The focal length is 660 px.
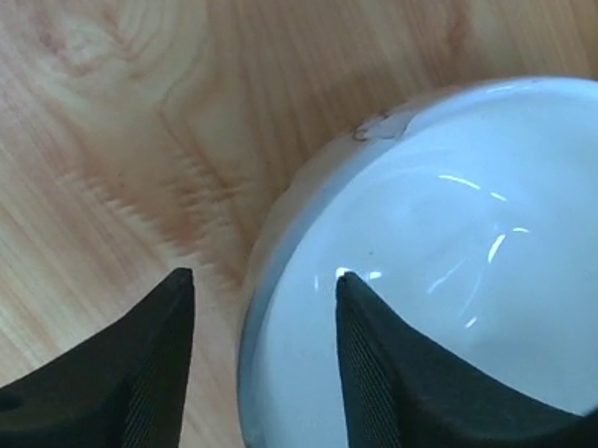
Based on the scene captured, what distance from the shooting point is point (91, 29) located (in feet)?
0.526

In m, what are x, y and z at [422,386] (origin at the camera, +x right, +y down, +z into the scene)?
(0.015, 0.020, 0.084)

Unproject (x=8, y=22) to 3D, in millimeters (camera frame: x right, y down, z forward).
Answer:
(-71, -49, 155)

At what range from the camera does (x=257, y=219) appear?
186 millimetres

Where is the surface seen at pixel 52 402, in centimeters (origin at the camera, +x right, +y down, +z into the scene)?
(-2.8, 2.0, 7.5)

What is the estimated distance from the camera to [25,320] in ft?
0.582

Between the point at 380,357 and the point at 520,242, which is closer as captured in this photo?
the point at 380,357

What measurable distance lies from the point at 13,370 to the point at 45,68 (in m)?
0.084

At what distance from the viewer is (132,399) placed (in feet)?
0.263

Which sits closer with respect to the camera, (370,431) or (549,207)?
(370,431)

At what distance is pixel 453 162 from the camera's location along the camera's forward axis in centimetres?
17.4

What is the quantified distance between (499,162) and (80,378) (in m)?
0.123

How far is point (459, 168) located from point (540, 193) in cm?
2.2

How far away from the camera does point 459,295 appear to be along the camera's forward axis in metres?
0.190

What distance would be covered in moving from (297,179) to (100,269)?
0.197 feet

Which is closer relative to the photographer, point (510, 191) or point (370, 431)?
point (370, 431)

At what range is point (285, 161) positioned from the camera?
0.183 metres

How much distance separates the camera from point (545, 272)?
0.184m

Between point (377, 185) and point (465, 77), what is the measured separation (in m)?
0.045

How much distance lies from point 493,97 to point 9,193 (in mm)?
120

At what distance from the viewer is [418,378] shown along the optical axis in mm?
88
